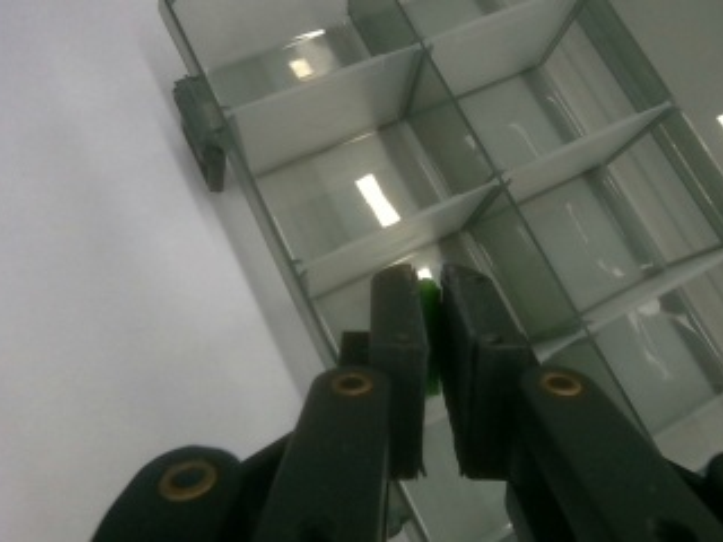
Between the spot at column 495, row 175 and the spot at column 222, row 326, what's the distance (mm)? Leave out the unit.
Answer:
98
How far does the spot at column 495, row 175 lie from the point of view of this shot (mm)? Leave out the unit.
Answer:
137
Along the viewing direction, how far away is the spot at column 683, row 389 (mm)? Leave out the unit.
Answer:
169
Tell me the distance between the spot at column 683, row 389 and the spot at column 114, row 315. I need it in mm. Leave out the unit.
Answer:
197
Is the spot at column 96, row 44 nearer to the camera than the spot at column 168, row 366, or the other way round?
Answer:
spot at column 168, row 366
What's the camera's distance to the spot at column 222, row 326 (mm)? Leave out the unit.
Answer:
163
